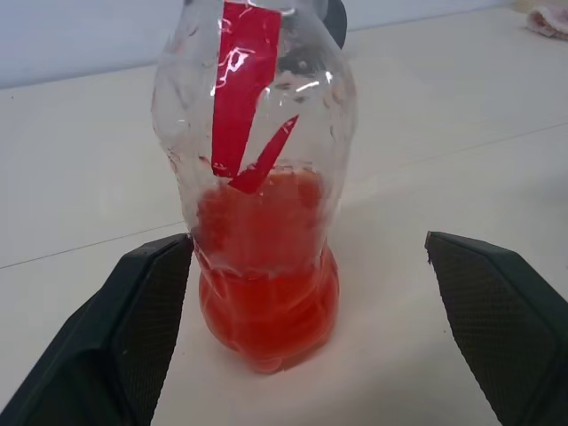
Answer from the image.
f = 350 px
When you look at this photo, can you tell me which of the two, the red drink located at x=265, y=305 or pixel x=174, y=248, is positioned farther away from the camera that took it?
The red drink located at x=265, y=305.
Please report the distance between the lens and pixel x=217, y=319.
0.125 m.
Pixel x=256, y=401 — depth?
0.133 m.
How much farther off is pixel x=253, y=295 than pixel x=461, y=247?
0.025 m.
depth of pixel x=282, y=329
0.122 m.
